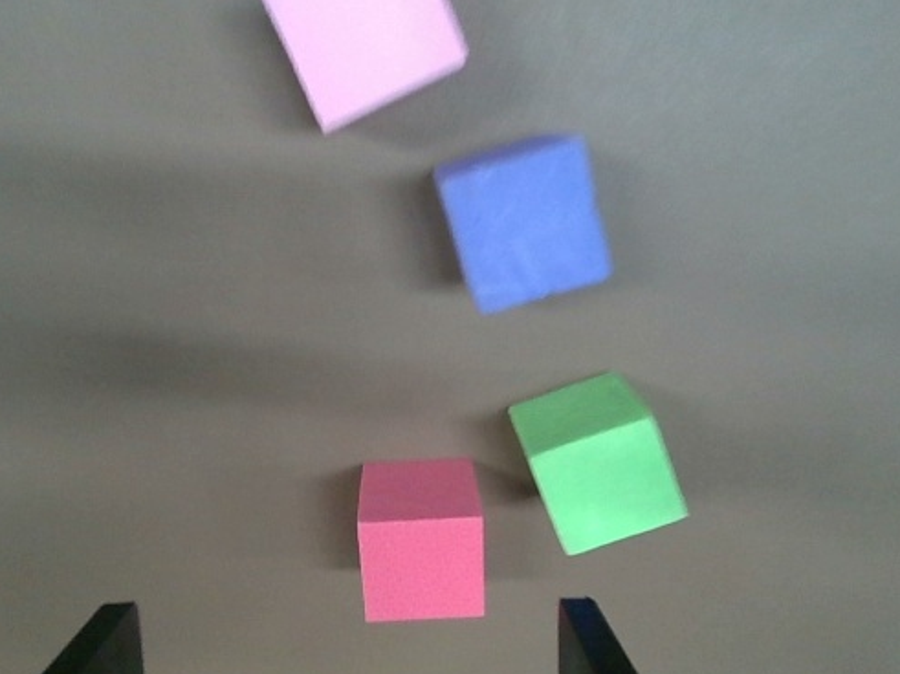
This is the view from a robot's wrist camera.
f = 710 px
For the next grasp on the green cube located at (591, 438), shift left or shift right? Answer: The answer is right.
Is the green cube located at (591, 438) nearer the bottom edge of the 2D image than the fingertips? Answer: No.
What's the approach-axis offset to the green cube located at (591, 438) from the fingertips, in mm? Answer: Approximately 159 millimeters.
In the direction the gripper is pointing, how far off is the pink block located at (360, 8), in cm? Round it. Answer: Looks like 12 centimeters.
